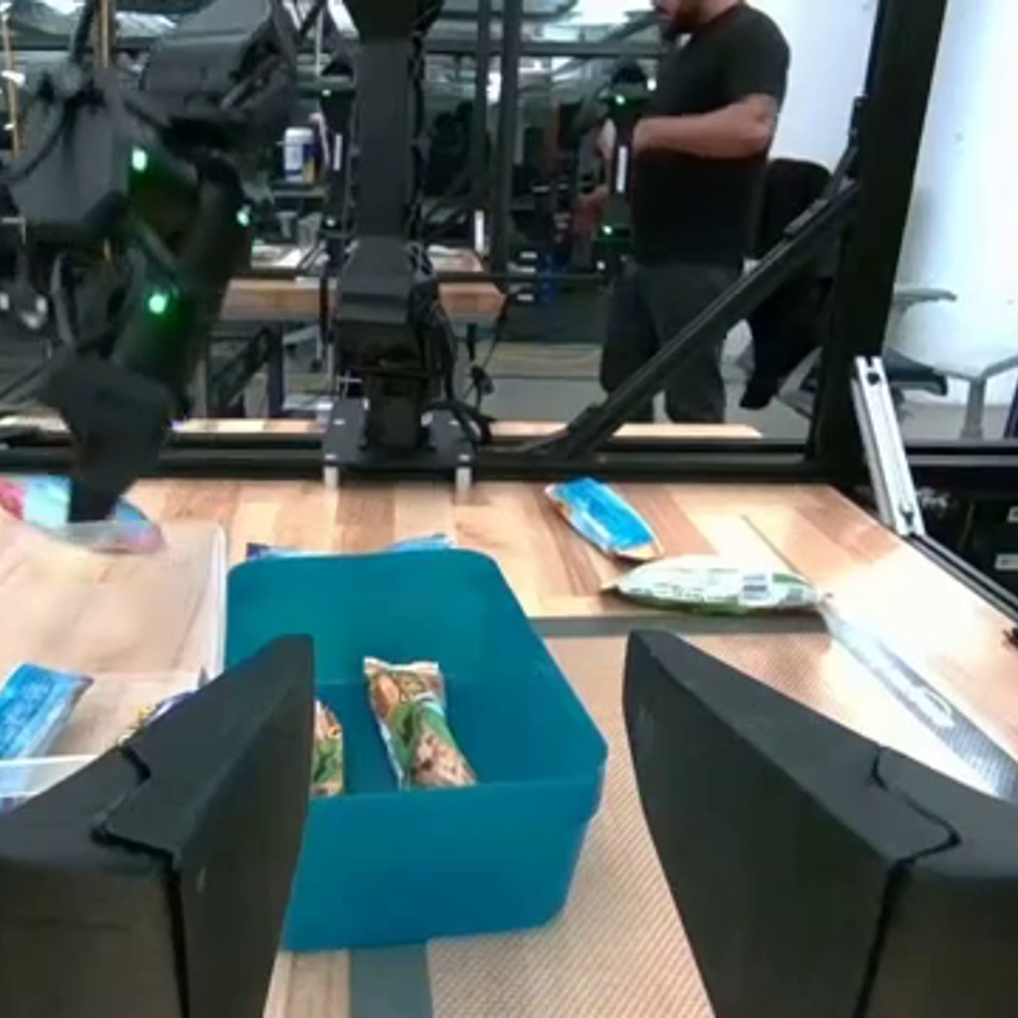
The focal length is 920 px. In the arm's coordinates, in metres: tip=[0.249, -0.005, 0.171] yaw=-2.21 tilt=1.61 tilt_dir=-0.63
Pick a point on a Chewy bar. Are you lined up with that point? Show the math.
Chewy bar: pixel (12, 730)
Going straight down, the gripper lands: below the image
Error right in the image ≈ -0.167 m
Error up in the image ≈ 0.230 m
Image right, in the arm's axes = (cos(yaw), sin(yaw)) = (cos(-2.21), sin(-2.21)) = (-0.597, -0.803)
Image up, in the arm's axes = (-sin(yaw), cos(yaw)) = (0.803, -0.597)
Move = error right × image right + error up × image up = -0.167 × (-0.597, -0.803) + 0.230 × (0.803, -0.597) = (0.284, -0.003) m
Target = tip + move = (0.249, -0.005) + (0.284, -0.003) = (0.533, -0.008) m
Length of the move = √(0.284² + (-0.003)²) = 0.284 m
Lined up (within 0.02 m)? 0.284 ≥ 0.02, so no
